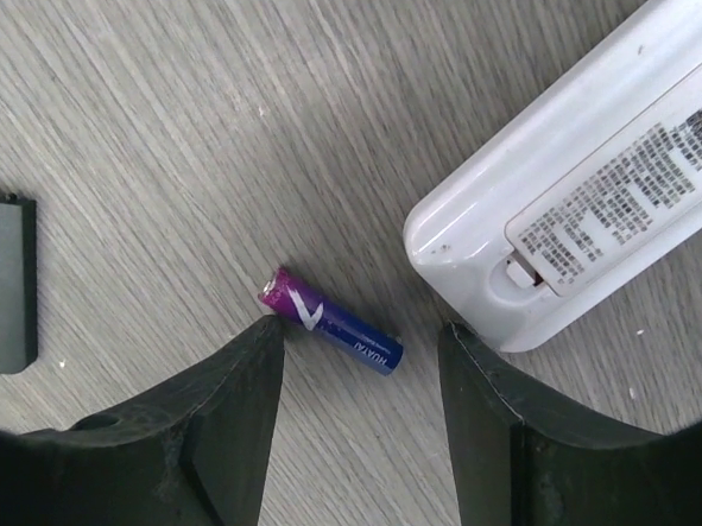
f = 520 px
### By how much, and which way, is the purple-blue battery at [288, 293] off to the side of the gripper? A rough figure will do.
2 cm to the left

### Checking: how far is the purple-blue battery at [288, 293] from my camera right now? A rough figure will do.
14 cm

